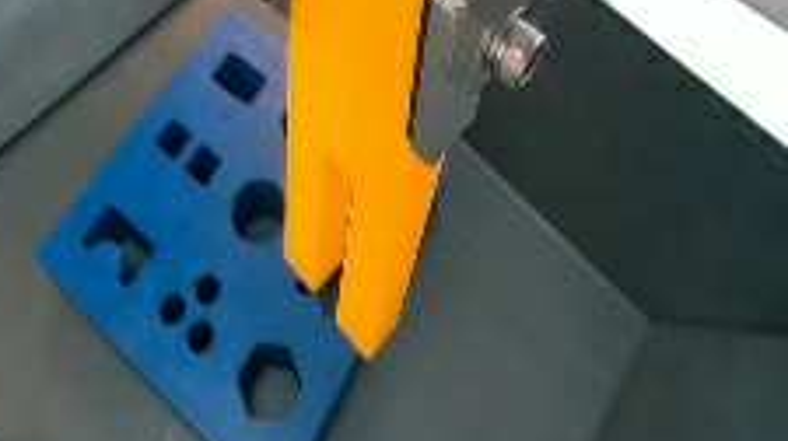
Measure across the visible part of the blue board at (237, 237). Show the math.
True size ≈ 22.7 cm
Endpoints: (135, 129), (356, 362)
Apparent size = √((356 − 135)² + (362 − 129)²) = 321 px
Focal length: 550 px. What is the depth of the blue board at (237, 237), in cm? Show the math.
Depth = focal length × true size ÷ apparent size = 550 × 22.7 ÷ 321 = 38.9 cm
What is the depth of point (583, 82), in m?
0.410
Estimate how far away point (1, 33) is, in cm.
48.8
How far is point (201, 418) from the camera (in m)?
0.359
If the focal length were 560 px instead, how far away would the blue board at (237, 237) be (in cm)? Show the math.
Depth = focal length × true size ÷ apparent size = 560 × 22.7 ÷ 321 = 39.6 cm
